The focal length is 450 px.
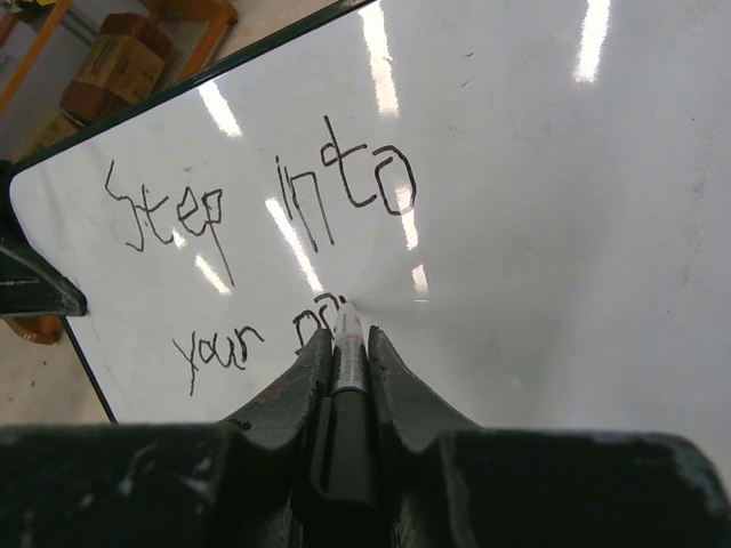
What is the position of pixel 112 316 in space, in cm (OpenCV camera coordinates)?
(-16.7, 2.6, 29.4)

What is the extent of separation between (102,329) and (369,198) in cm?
21.7

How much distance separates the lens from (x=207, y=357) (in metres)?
0.28

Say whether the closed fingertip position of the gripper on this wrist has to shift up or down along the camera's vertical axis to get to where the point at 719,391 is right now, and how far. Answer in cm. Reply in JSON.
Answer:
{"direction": "down", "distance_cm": 2.6}

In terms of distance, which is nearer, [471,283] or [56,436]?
[56,436]

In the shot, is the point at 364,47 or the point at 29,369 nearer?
the point at 364,47

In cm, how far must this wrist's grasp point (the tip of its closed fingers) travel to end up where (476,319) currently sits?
8.1

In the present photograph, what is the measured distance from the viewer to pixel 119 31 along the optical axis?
58.1 cm

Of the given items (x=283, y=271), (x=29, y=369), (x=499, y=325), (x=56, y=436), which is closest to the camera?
(x=56, y=436)

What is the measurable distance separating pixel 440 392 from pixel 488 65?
150mm

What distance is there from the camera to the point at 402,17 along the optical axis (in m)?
0.18

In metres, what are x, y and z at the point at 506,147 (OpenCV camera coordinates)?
(0.056, -0.052, 0.178)

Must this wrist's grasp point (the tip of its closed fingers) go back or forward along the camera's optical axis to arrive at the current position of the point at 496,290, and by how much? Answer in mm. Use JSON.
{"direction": "forward", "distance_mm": 49}

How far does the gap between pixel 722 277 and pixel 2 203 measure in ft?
1.30

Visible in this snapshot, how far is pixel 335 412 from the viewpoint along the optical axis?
9.2 cm

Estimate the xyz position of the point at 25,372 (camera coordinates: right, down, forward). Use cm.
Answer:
(-42.9, 12.0, 55.8)

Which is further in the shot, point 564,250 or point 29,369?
point 29,369

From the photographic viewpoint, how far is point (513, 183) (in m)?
0.18

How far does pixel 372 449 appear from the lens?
81 mm

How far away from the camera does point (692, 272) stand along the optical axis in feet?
0.56

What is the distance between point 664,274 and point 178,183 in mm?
233

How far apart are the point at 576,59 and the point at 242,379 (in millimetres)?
234

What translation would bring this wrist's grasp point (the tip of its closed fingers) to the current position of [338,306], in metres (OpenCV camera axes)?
(-0.010, -0.005, 0.081)

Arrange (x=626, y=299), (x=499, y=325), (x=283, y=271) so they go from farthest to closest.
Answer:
(x=283, y=271) → (x=499, y=325) → (x=626, y=299)

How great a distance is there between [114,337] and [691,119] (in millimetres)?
332

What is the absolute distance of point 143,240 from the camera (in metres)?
0.26

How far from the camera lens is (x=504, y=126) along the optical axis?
17.5cm
